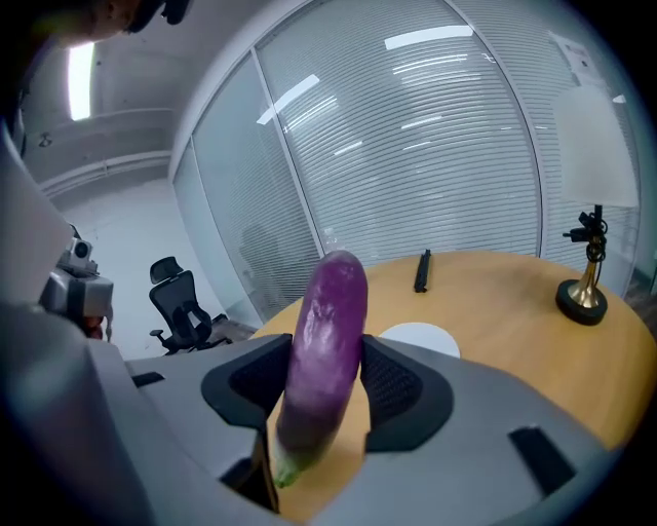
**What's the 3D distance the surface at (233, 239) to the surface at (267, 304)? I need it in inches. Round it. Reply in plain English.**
Around 27in.

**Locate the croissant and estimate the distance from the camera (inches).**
I can't find the croissant in this picture.

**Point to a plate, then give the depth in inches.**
(416, 337), 10in

